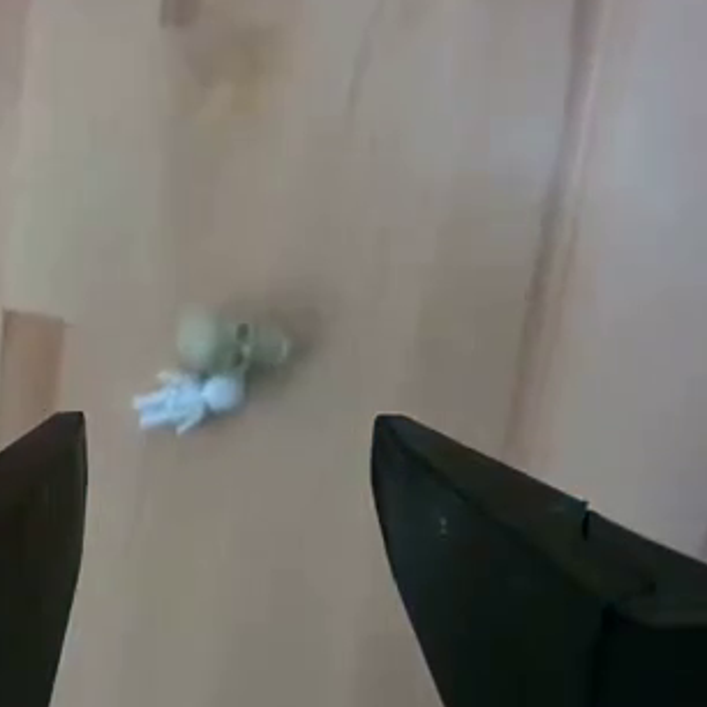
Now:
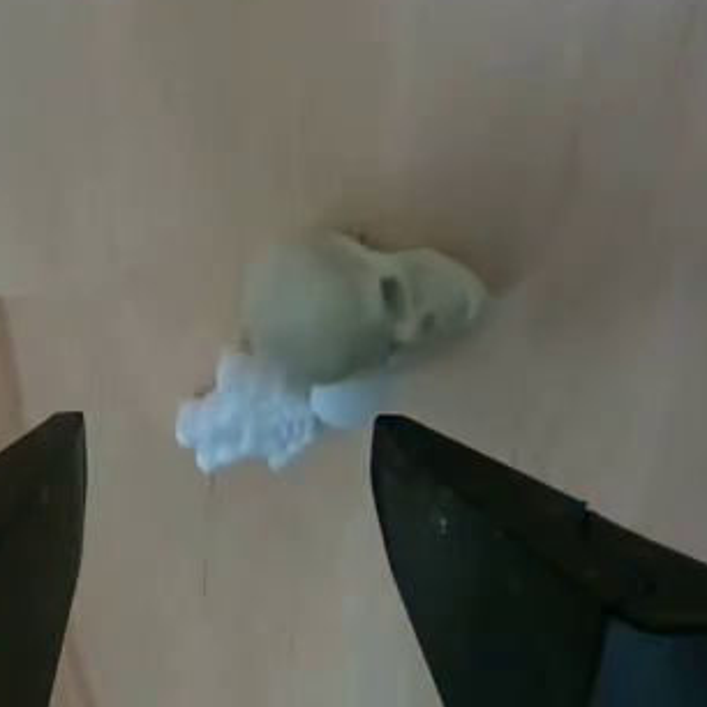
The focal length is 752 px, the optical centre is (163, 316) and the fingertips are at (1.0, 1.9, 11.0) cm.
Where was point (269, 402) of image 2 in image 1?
[182, 390]
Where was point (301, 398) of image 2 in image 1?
[199, 390]
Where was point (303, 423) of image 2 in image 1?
[198, 405]
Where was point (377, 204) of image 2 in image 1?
[250, 292]
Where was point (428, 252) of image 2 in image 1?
[266, 320]
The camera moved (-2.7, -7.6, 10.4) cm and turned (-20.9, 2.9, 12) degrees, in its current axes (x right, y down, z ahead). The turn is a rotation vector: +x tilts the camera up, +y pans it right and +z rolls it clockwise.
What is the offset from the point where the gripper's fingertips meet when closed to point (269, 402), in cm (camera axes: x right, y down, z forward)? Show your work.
Same point in image 1: (182, 390)
Lens distortion: small
With the camera's turn undone = (182, 390) rotated by (20.9, -2.9, -12) degrees = (130, 111)
Shift in y = 111 - 402 = -291 px
Pixels from centre = 111 - 316 = -205 px
Depth = (focal length · move down - pixels from centre · move ahead) / shift = (752 · (-7.6) - (-205) · 10.4) / (-291) = (-5715.2 - (-2132)) / (-291) = -3583.2 / (-291) = 12.3 cm
Right of the camera = (x - centre x) · depth / focal length = (269 - 163) · 12.3 / 752 = 1.7 cm
Down from the camera = (y - centre y) · depth / focal length = (402 - 316) · 12.3 / 752 = 1.4 cm
From the fingertips = (right, down, depth) - fingertips = (1.7, 1.4, 12.3) - (1.0, 1.9, 11.0) = (0.7, -0.5, 1.3) cm
Would the fingertips close on that exact spot? maybe
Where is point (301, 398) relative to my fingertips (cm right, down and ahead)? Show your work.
Same point in image 1: (199, 390)
Lens distortion: small
With the camera's turn undone = (199, 390) rotated by (20.9, -2.9, -12) degrees = (147, 107)
Shift in y = 107 - 398 = -291 px
Pixels from centre = 107 - 316 = -209 px
Depth = (focal length · move down - pixels from centre · move ahead) / shift = (752 · (-7.6) - (-209) · 10.4) / (-291) = (-5715.2 - (-2173.6)) / (-291) = -3541.6 / (-291) = 12.2 cm
Right of the camera = (x - centre x) · depth / focal length = (301 - 163) · 12.2 / 752 = 2.2 cm
Down from the camera = (y - centre y) · depth / focal length = (398 - 316) · 12.2 / 752 = 1.3 cm
From the fingertips = (right, down, depth) - fingertips = (2.2, 1.3, 12.2) - (1.0, 1.9, 11.0) = (1.2, -0.6, 1.2) cm
Would the fingertips close on that exact spot? maybe
